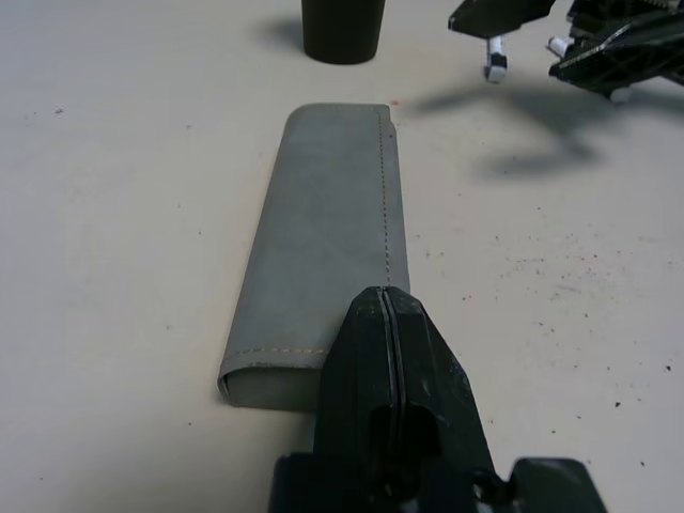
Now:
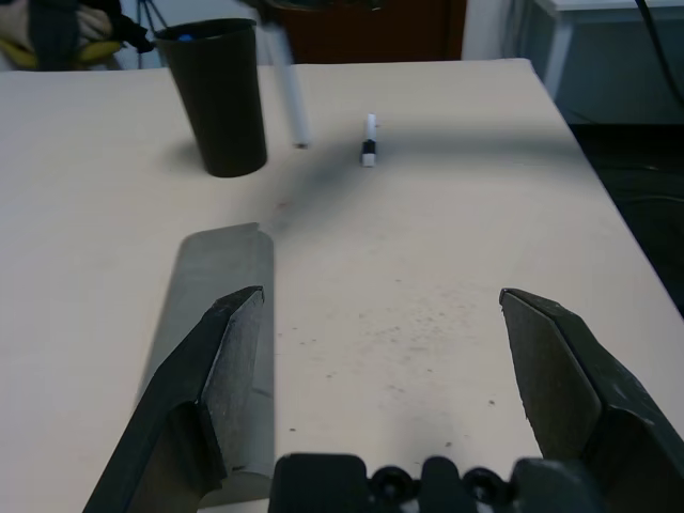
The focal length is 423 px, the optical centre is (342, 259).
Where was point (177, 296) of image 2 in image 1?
[294, 166]
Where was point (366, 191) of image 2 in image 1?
[492, 108]
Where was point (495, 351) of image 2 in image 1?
[666, 310]
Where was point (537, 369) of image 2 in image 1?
on the gripper
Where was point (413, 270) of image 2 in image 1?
[556, 202]
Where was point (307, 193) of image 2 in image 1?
[423, 97]
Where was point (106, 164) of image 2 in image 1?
[190, 25]
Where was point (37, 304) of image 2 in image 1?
[116, 152]
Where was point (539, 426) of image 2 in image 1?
on the gripper
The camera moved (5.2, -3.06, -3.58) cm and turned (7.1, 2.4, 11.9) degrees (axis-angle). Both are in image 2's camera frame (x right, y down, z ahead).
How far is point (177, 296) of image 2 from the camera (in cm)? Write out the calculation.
Same point in image 1: (294, 166)
Lens distortion: small
With the camera's turn undone = (294, 166) rotated by (-7.1, -2.4, -11.9) degrees = (264, 232)
Parallax in x = 264 − 177 = 87 px
Pixels from centre = 264 − 342 = -78 px
Depth = (focal length × move right − pixels from centre × move ahead) / parallax = (423 × 5.2 − (-78) × (-3.58)) / 87 = (2199.6 − 279.24) / 87 = 1920.36 / 87 = 22.1 cm
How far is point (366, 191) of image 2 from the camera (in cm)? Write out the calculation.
Same point in image 1: (492, 108)
Lens distortion: small
With the camera's turn undone = (492, 108) rotated by (-7.1, -2.4, -11.9) degrees = (440, 142)
Parallax in x = 440 − 366 = 74 px
Pixels from centre = 440 − 342 = 98 px
Depth = (focal length × move right − pixels from centre × move ahead) / parallax = (423 × 5.2 − 98 × (-3.58)) / 74 = (2199.6 − (-350.84)) / 74 = 2550.44 / 74 = 34.5 cm
